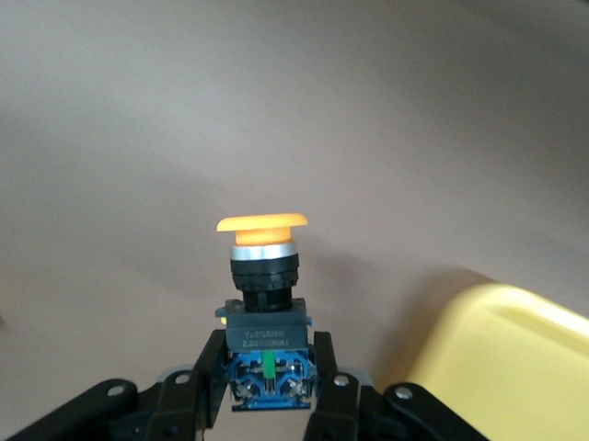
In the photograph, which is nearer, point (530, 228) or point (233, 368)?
point (233, 368)

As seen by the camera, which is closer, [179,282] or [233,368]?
[233,368]

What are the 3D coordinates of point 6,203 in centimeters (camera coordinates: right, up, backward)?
(-21.7, 1.4, -26.3)

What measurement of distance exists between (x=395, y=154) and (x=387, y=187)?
2.4 centimetres

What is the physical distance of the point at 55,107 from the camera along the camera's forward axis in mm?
259

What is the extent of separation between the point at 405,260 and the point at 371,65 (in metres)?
0.140

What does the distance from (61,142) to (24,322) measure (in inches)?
5.50

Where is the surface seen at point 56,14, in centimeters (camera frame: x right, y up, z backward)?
(-17.4, 15.1, -25.6)

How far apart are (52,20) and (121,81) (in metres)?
0.066

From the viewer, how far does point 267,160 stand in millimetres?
255

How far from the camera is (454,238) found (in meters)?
0.252

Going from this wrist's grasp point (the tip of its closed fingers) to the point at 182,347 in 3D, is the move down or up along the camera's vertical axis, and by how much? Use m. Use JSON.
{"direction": "down", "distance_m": 0.034}

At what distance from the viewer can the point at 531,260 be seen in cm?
25.0

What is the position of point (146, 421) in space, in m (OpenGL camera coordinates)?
(-0.044, -0.059, -0.104)

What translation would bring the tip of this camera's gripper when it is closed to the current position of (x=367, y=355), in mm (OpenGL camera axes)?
(62, -38, -95)

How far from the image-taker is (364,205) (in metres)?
0.254

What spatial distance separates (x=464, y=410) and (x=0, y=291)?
0.357m

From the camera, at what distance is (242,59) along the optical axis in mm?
253

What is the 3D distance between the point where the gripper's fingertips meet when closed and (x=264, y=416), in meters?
0.134

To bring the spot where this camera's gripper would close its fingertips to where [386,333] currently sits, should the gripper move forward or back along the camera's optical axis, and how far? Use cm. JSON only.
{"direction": "forward", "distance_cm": 9.4}

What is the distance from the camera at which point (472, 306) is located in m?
0.252

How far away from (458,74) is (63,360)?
1.180 feet

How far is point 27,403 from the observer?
27.2 cm

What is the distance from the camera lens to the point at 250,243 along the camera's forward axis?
0.486 ft
